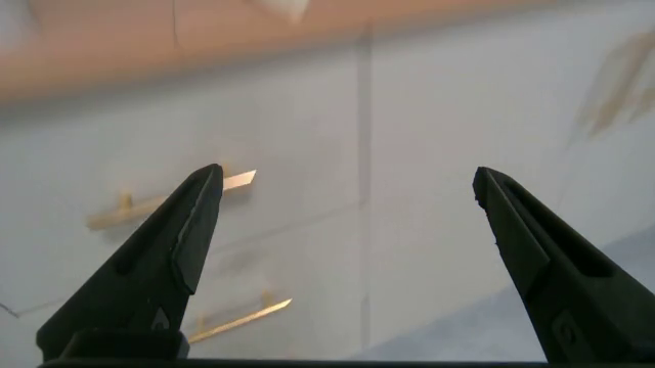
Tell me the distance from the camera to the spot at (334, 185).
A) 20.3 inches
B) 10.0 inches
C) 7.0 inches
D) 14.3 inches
D
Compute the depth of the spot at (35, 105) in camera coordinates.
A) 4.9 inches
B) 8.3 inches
B
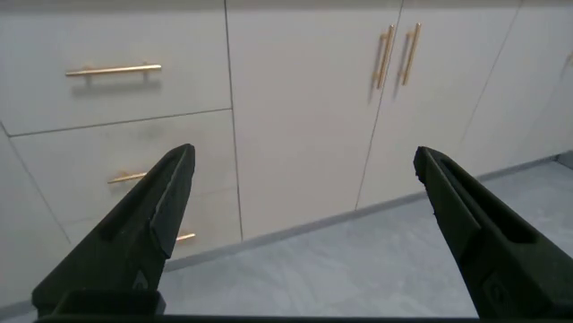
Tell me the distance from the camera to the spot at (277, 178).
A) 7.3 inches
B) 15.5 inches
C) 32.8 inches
C
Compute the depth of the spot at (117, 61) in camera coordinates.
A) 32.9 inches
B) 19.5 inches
B
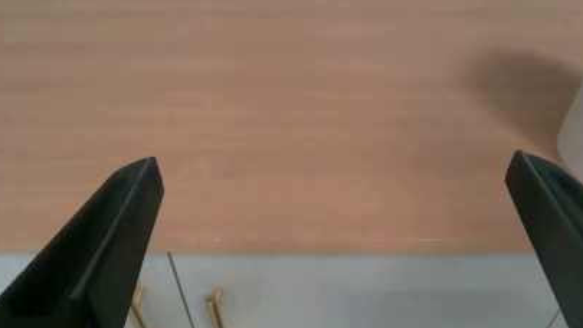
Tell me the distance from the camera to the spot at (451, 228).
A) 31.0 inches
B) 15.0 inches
B
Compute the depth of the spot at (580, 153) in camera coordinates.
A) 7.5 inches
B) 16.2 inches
B
